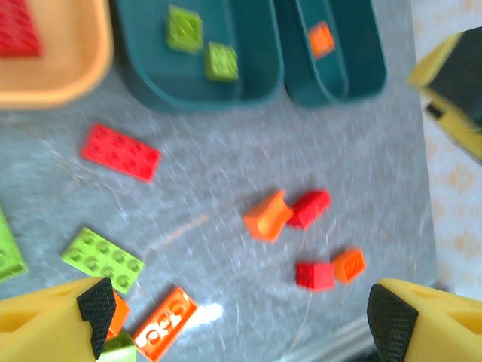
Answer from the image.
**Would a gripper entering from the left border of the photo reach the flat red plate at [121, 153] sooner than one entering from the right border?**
yes

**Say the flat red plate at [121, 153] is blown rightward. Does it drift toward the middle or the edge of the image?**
the middle

